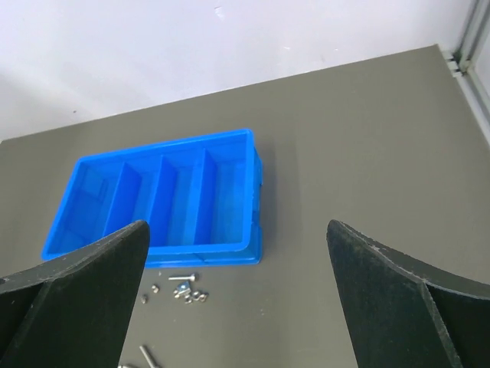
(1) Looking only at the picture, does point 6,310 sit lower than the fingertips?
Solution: Yes.
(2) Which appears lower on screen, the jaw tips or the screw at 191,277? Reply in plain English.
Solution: In the frame, the screw at 191,277 appears lower than the jaw tips.
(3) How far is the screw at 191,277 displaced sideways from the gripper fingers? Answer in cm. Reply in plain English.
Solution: Seen from the wrist camera, the screw at 191,277 is offset from the fingertips by 7.9 cm to the left.
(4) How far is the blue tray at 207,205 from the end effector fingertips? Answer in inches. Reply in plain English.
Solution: The blue tray at 207,205 sits 13.9 in from the gripper's fingertips.
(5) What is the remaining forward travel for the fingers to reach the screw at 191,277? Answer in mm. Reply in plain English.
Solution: Along the tool axis, the screw at 191,277 sits beyond the tool tip by 111 mm.
